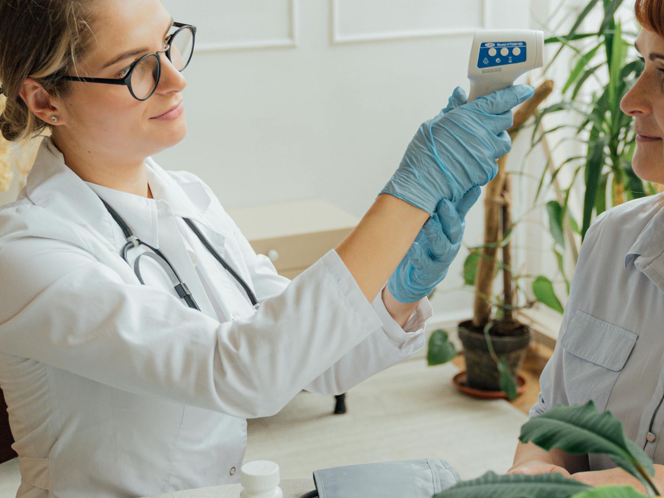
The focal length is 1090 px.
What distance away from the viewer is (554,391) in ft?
5.33

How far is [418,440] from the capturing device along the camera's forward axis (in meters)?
3.25

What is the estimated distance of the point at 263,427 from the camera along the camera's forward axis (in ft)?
11.1

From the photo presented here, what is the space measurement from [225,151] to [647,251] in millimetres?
2273

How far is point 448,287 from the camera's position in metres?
4.07

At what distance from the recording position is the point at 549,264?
4022mm

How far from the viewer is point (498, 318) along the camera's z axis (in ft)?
11.7

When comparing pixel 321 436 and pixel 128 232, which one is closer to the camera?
pixel 128 232

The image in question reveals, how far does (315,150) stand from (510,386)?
1058 millimetres

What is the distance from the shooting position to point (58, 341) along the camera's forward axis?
1414 millimetres

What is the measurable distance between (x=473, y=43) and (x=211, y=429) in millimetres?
658

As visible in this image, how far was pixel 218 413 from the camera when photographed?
5.22ft

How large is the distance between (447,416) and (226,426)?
191cm

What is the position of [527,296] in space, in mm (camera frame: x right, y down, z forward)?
(715, 176, 3934)

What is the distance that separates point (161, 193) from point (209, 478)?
1.48 ft

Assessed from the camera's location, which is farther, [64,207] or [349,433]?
[349,433]

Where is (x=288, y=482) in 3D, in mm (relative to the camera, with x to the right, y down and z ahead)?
(-57, 306, 1429)

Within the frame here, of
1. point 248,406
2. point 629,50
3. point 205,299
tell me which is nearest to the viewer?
point 248,406

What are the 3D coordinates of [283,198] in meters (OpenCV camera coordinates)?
(-0.16, -0.17, 3.75)

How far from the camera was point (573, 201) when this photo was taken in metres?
3.98

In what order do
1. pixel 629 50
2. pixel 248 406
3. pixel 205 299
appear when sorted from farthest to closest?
1. pixel 629 50
2. pixel 205 299
3. pixel 248 406

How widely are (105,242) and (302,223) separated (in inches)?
73.6
